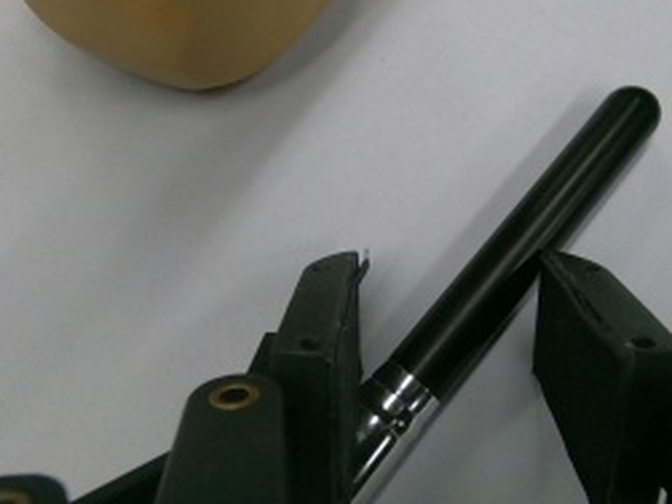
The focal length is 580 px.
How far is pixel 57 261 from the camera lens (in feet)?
0.399

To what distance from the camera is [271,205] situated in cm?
12.0

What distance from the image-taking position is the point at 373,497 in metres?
0.100

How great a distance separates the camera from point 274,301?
114mm

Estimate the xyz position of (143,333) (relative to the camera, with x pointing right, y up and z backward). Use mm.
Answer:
(-37, -16, -115)

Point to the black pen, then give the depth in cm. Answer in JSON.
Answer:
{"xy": [518, 250], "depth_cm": 8.9}

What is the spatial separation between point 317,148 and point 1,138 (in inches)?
2.69

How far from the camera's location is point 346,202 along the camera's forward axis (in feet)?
0.389

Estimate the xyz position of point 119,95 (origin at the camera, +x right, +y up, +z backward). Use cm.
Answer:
(-4.7, 3.4, -13.2)

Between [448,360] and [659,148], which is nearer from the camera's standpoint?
[448,360]

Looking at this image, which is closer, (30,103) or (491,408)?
(491,408)

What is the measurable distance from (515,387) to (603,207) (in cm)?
4.0

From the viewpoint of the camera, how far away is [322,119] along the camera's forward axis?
0.410ft

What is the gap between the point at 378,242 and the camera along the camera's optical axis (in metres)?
0.115

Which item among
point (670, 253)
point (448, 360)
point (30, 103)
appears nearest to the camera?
point (448, 360)

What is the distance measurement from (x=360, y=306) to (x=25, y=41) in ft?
0.323

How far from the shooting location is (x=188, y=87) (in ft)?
0.399
